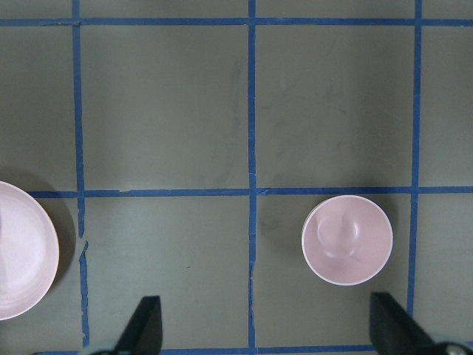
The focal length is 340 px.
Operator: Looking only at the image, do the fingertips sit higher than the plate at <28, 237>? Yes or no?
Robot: No.
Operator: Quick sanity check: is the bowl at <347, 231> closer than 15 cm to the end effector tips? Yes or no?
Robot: No.
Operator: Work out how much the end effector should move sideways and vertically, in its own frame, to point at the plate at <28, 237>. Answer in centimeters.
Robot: left 30.9, then down 5.7
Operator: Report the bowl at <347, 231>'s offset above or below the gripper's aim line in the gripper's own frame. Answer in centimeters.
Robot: down 5.3
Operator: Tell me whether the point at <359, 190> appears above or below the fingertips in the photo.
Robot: Above.
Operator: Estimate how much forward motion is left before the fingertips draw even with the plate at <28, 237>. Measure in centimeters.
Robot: 31.2
